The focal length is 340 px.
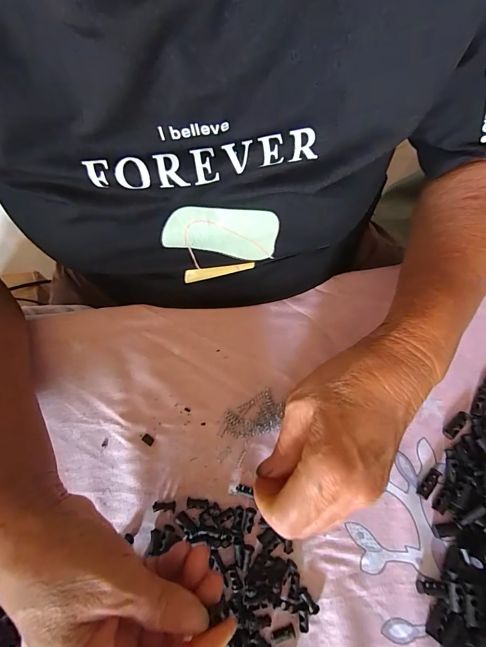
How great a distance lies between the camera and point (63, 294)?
402mm

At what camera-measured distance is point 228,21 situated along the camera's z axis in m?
0.136

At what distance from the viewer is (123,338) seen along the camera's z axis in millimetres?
288

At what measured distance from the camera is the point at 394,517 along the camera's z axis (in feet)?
0.860

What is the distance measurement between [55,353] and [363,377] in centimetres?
24.3

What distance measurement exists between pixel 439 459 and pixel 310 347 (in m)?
0.136

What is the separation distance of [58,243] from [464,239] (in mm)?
291

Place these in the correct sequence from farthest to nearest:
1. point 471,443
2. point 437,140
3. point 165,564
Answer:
point 471,443
point 437,140
point 165,564

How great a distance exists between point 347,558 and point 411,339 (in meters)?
0.178

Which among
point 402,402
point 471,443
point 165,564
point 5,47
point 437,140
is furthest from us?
point 471,443

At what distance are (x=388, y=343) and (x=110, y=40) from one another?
7.86 inches

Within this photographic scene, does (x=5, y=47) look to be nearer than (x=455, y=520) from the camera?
Yes

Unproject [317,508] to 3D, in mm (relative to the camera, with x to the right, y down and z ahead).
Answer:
(41, 100, 182)

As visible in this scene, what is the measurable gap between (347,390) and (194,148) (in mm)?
161

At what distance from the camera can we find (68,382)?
0.277 meters

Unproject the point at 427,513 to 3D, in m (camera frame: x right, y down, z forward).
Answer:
(0.145, 0.149, 0.263)

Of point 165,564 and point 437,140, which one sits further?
point 437,140

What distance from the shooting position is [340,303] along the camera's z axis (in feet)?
0.987

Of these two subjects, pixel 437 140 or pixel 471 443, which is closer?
pixel 437 140

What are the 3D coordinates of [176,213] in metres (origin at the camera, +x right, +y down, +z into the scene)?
(-0.043, -0.071, 0.216)

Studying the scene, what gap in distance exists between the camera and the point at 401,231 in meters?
0.451

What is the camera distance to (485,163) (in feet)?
0.785

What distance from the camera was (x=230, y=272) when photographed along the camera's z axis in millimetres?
260
